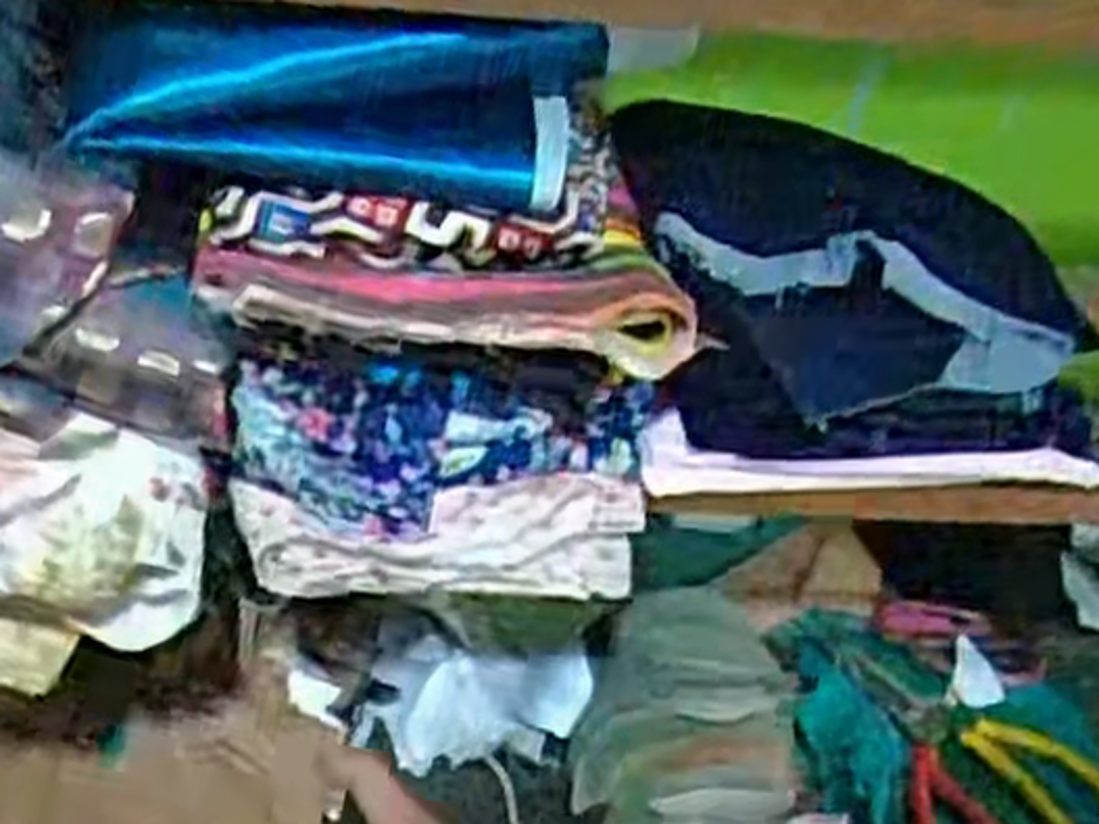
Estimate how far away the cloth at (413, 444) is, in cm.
62.5
